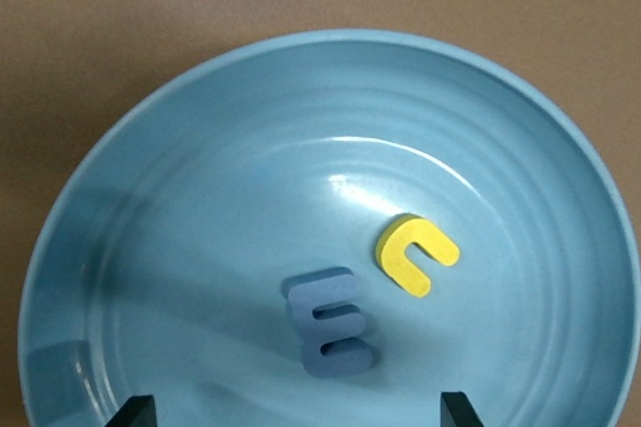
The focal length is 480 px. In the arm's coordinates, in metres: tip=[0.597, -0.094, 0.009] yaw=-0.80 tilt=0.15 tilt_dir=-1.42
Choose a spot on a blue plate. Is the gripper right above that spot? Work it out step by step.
Blue plate: at (93, 286)
Going straight down, the gripper lands at: (297, 385)
Error right in the picture ≈ -0.064 m
Error up in the picture ≈ 0.042 m
Picture right, in the arm's axes = (cos(yaw), sin(yaw)) = (cos(-0.80), sin(-0.80)) = (0.697, -0.717)
Picture up, in the arm's axes = (-sin(yaw), cos(yaw)) = (0.717, 0.697)
Move = error right × picture right + error up × picture up = -0.064 × (0.697, -0.717) + 0.042 × (0.717, 0.697) = (-0.014, 0.075) m
Goal = tip + move = (0.597, -0.094) + (-0.014, 0.075) = (0.583, -0.019) m
Distance to move = √((-0.014)² + 0.075²) = 0.076 m
Lined up (within 0.02 m)? 0.076 ≥ 0.02, so no
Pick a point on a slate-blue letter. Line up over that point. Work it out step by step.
Slate-blue letter: at (330, 324)
Going straight down, the gripper lands at: (297, 385)
Error right in the picture ≈ 0.012 m
Error up in the picture ≈ 0.025 m
Picture right, in the arm's axes = (cos(yaw), sin(yaw)) = (cos(-0.80), sin(-0.80)) = (0.697, -0.717)
Picture up, in the arm's axes = (-sin(yaw), cos(yaw)) = (0.717, 0.697)
Move = error right × picture right + error up × picture up = 0.012 × (0.697, -0.717) + 0.025 × (0.717, 0.697) = (0.026, 0.009) m
Goal = tip + move = (0.597, -0.094) + (0.026, 0.009) = (0.623, -0.085) m
Distance to move = √(0.026² + 0.009²) = 0.028 m
Lined up before moving (within 0.02 m)? 0.028 ≥ 0.02, so no
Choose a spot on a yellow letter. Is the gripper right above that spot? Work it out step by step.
Yellow letter: at (396, 248)
Going straight down, the gripper lands at: (297, 385)
Error right in the picture ≈ 0.033 m
Error up in the picture ≈ 0.051 m
Picture right, in the arm's axes = (cos(yaw), sin(yaw)) = (cos(-0.80), sin(-0.80)) = (0.697, -0.717)
Picture up, in the arm's axes = (-sin(yaw), cos(yaw)) = (0.717, 0.697)
Move = error right × picture right + error up × picture up = 0.033 × (0.697, -0.717) + 0.051 × (0.717, 0.697) = (0.060, 0.012) m
Goal = tip + move = (0.597, -0.094) + (0.060, 0.012) = (0.657, -0.082) m
Distance to move = √(0.060² + 0.012²) = 0.061 m
Lined up (within 0.02 m)? 0.061 ≥ 0.02, so no
